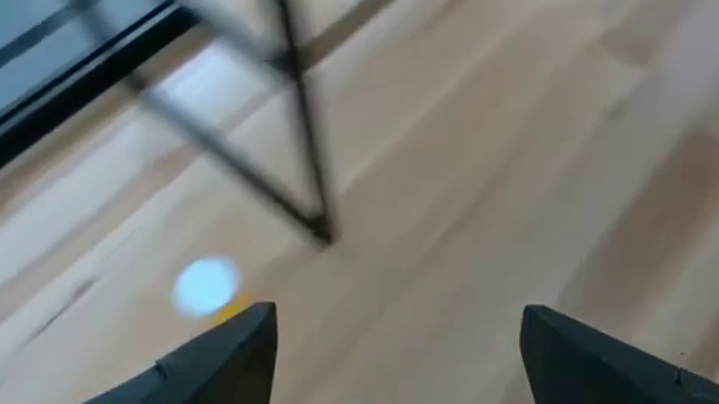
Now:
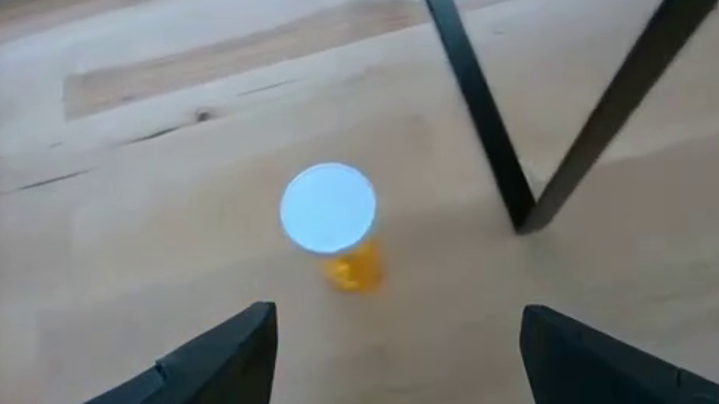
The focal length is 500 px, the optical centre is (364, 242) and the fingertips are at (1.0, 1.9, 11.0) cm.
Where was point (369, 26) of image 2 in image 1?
[166, 173]
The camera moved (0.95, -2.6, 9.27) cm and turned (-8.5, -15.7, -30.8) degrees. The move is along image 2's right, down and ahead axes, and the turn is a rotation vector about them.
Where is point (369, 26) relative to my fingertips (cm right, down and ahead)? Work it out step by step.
In image 1: (166, 173)
Lens distortion: small
Without the rotation = (166, 173) rotated by (8.5, 15.7, 30.8) degrees = (382, 48)
Parallax in y = 48 - 26 = 22 px
Pixels from centre = 48 - 242 = -194 px
Depth = (focal length * move down - pixels from centre * move ahead) / parallax = (500 * (-2.6) - (-194) * 9.27) / 22 = (-1300 - (-1798.38)) / 22 = 498.38 / 22 = 22.7 cm
Right of the camera = (x - centre x) * depth / focal length = (369 - 364) * 22.7 / 500 = 0.2 cm
Down from the camera = (y - centre y) * depth / focal length = (26 - 242) * 22.7 / 500 = -9.8 cm
Offset = (right, down, depth) - fingertips = (0.2, -9.8, 22.7) - (1.0, 1.9, 11.0) = (-0.8, -11.7, 11.7) cm
Would closing now pinch that exact spot? no
